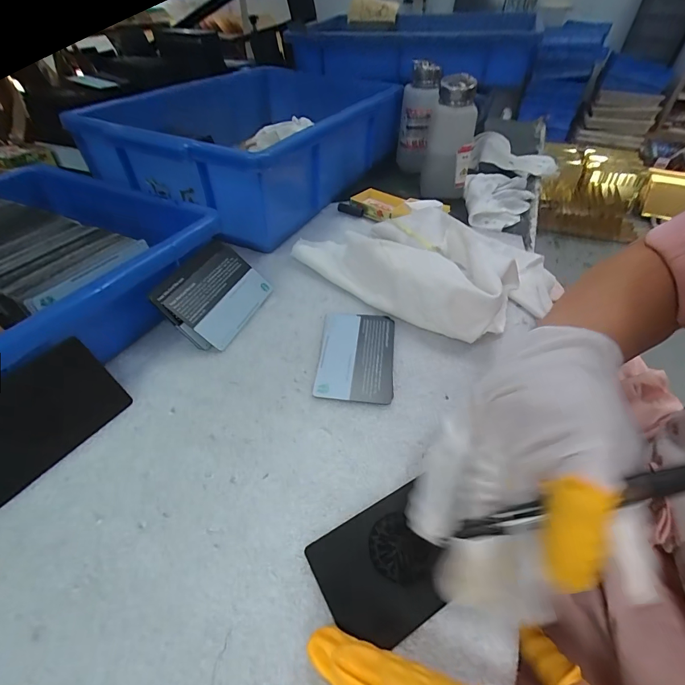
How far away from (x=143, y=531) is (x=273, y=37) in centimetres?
82.9

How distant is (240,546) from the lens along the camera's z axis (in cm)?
18.1

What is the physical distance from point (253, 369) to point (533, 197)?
429 mm

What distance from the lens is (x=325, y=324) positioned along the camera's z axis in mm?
299

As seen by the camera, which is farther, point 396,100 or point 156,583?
point 396,100

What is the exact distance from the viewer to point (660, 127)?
6.566 ft

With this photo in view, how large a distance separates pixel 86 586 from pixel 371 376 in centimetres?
18.7

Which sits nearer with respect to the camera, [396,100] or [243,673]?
[243,673]

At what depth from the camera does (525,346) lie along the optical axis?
0.229 m

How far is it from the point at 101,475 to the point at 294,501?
4.38 inches

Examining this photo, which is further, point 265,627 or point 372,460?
point 372,460

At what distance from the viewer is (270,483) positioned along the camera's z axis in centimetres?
20.4

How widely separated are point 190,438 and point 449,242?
0.872 feet

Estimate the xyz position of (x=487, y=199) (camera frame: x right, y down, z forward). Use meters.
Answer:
(0.174, -0.172, 0.436)

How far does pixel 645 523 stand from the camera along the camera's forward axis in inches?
6.24

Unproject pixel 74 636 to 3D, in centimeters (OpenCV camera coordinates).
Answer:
(-11.3, 12.4, 15.3)

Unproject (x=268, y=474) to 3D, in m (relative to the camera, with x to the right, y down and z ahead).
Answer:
(-0.042, 0.076, 0.208)

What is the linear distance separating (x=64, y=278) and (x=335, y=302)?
0.633 feet

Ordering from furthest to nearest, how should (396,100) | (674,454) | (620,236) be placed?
(620,236)
(396,100)
(674,454)

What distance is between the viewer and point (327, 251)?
36.5cm

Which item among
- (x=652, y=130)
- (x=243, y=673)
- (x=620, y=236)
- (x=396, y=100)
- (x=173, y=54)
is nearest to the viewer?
(x=243, y=673)

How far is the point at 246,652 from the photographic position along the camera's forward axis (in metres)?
0.153

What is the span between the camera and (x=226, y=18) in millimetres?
1348
